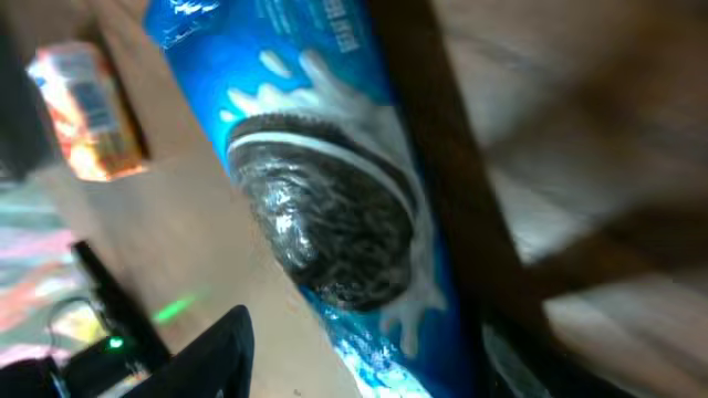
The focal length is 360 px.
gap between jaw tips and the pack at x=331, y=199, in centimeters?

4cm

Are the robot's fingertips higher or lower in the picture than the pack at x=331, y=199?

lower

